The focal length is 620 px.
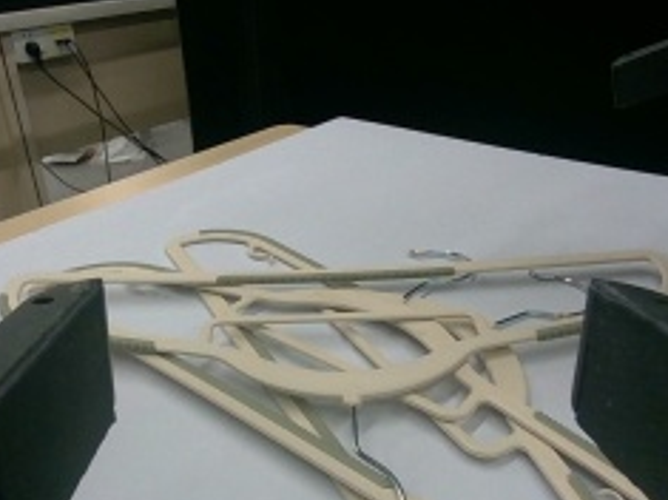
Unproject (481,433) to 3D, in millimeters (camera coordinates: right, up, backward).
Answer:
(67, -84, -285)

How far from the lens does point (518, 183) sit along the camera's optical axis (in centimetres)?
56.1

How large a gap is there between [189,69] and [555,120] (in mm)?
914

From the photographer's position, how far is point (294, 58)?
148.5cm

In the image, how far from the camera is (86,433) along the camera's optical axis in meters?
0.086

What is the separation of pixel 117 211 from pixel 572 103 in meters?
0.761

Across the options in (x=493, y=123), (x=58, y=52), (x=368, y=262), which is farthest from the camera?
(x=58, y=52)

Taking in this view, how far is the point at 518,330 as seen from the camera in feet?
1.139

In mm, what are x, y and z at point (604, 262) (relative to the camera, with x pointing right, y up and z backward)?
(180, -9, -425)

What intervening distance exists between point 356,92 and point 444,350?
1107 millimetres

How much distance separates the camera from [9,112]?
1.608m

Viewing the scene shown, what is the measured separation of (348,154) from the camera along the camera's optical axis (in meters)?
0.640

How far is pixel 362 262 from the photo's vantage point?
43.3cm

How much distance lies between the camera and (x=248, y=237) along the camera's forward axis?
0.468 meters

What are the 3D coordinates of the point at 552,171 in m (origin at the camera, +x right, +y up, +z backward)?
(0.200, 0.071, -0.582)

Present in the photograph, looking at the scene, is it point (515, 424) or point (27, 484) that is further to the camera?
point (515, 424)

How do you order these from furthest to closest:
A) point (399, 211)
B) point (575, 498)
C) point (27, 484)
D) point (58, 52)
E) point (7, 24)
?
point (58, 52)
point (7, 24)
point (399, 211)
point (575, 498)
point (27, 484)

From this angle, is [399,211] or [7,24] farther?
[7,24]

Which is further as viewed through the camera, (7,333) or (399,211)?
(399,211)

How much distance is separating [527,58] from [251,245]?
2.479 ft

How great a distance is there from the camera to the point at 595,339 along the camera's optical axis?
0.317 feet

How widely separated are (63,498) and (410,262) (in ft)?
1.199

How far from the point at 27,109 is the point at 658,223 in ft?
5.345
